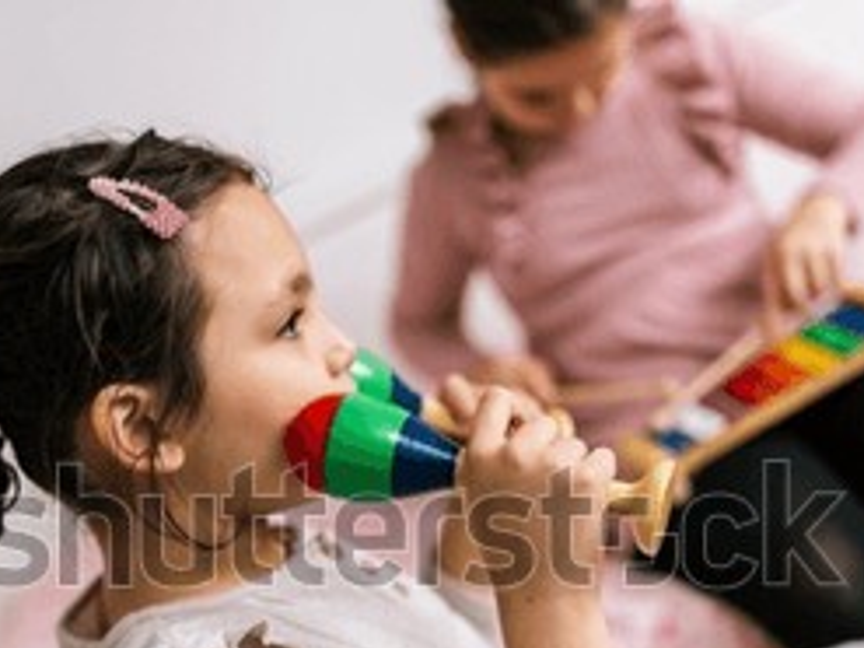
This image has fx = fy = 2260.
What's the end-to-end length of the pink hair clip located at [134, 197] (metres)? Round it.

I'd say 0.05 m.

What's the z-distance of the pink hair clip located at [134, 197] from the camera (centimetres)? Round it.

It's 103 cm away.

